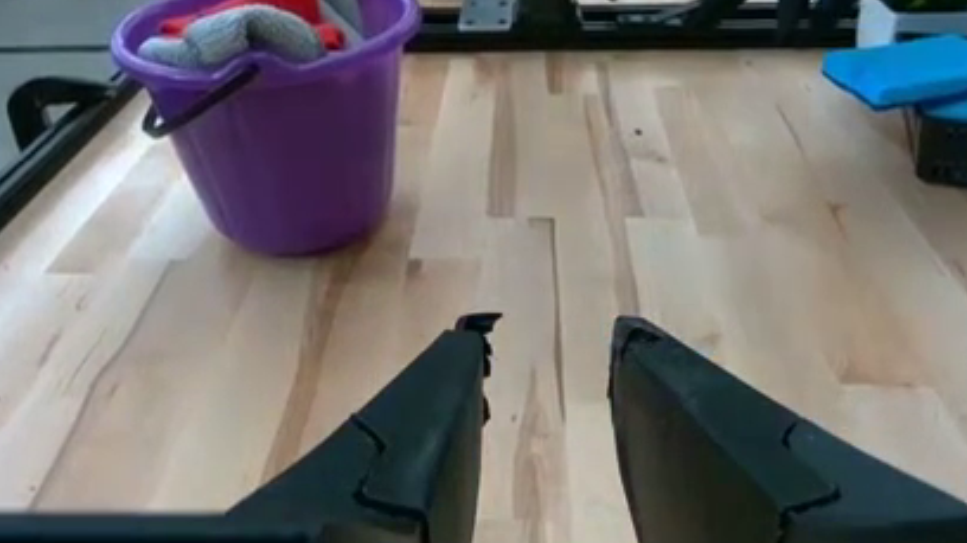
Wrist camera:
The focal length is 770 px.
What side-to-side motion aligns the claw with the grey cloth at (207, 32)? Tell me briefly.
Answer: I'd say 5.3 inches to the left.
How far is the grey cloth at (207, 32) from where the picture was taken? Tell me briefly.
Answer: Estimated at 13.6 inches.
